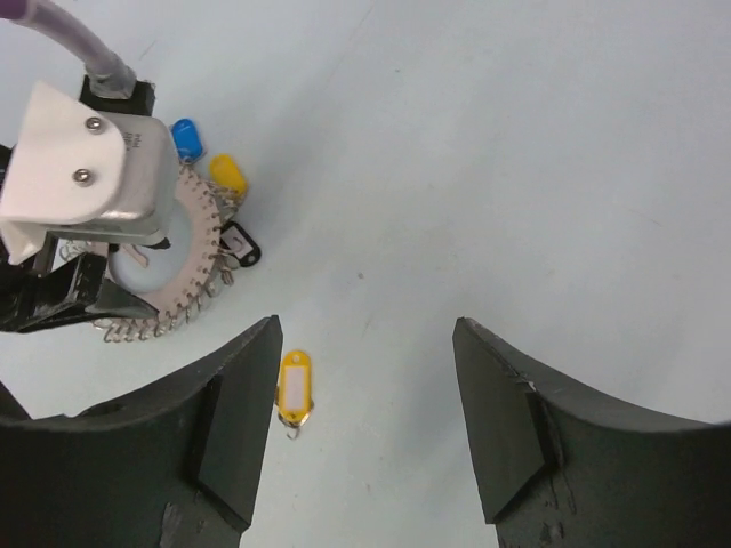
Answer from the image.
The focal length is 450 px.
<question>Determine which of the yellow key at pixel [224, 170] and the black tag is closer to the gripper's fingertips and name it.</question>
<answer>black tag</answer>
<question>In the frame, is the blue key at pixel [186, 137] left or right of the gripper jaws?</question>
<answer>left</answer>
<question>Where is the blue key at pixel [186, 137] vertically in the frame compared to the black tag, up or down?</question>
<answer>up</answer>
